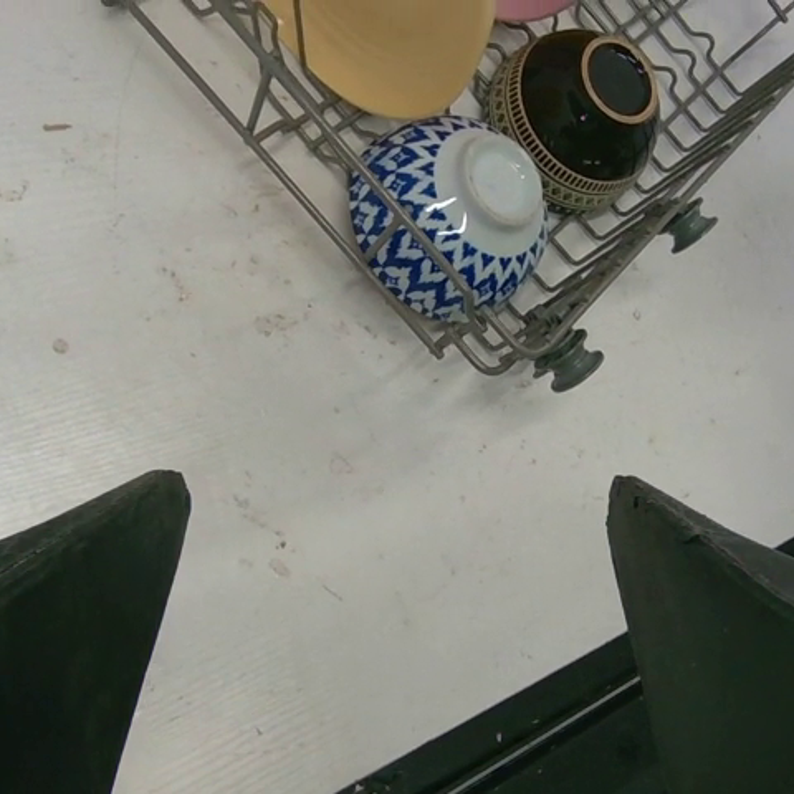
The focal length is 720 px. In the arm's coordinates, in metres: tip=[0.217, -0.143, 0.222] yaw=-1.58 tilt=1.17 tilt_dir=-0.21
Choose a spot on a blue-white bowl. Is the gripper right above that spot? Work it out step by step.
Blue-white bowl: pixel (450, 166)
Going straight down, the gripper lands at: (226, 539)
Offset right in the image ≈ 0.084 m
Offset up in the image ≈ 0.179 m
Image right, in the arm's axes = (cos(yaw), sin(yaw)) = (cos(-1.58), sin(-1.58)) = (-0.009, -1.000)
Image up, in the arm's axes = (-sin(yaw), cos(yaw)) = (1.000, -0.009)
Move = offset right × image right + offset up × image up = 0.084 × (-0.009, -1.000) + 0.179 × (1.000, -0.009) = (0.178, -0.086) m
New position = tip + move = (0.217, -0.143) + (0.178, -0.086) = (0.395, -0.229) m
Distance to move = √(0.178² + (-0.086)²) = 0.198 m
Lined up (within 0.02 m)? 0.198 ≥ 0.02, so no
